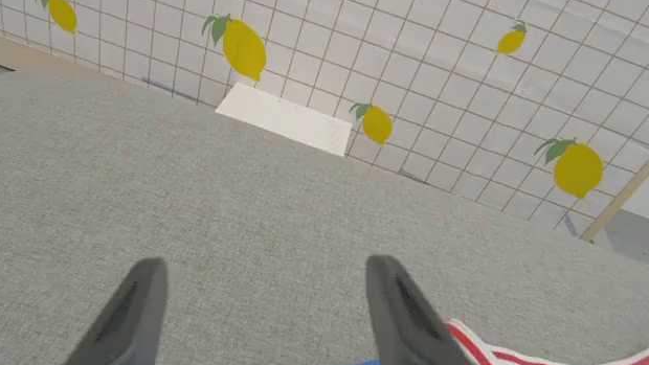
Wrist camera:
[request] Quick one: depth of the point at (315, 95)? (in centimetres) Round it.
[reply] Somewhere near 90 cm.
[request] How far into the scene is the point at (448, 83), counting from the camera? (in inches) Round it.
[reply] The point at (448, 83) sits about 34 in away.
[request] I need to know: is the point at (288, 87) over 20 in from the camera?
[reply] Yes
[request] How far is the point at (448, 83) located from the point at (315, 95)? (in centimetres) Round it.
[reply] I'd say 21 cm.
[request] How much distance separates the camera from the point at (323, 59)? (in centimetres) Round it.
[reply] Maybe 87 cm.
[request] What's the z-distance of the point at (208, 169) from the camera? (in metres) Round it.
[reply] Estimated at 0.34 m.
